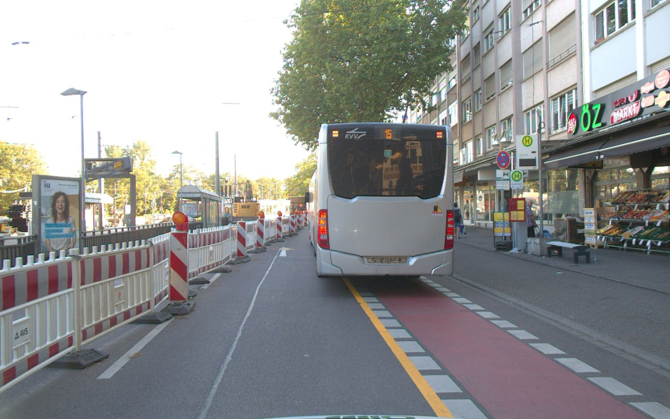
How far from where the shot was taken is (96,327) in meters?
6.13

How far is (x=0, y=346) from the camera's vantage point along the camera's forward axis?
4306 millimetres

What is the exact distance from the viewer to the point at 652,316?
8.01 metres

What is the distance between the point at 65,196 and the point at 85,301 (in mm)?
8984

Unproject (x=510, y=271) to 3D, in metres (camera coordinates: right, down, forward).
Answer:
(4.18, 1.54, 13.90)

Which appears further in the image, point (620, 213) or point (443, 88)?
point (443, 88)

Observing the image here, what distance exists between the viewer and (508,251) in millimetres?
18653

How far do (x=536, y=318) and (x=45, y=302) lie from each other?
6.39 m

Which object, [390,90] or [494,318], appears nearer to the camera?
[494,318]

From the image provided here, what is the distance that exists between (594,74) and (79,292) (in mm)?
20450

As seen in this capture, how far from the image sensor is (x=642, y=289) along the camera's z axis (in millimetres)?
10379

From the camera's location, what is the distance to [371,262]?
9.86 metres

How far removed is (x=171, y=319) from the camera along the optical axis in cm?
814

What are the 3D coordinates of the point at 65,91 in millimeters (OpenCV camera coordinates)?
(-7317, -2907, 15006)

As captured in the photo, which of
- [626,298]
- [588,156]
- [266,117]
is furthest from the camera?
[266,117]

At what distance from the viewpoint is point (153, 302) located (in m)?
7.96

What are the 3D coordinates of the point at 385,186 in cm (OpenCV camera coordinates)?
(78, -32, 985)

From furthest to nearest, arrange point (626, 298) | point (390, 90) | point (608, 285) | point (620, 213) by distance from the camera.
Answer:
point (390, 90) → point (620, 213) → point (608, 285) → point (626, 298)

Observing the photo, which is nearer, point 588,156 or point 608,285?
point 608,285

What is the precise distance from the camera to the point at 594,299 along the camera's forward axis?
31.4ft

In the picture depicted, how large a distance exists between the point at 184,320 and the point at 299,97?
2736 centimetres

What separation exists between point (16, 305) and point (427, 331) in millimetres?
4662

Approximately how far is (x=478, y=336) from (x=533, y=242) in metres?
11.8
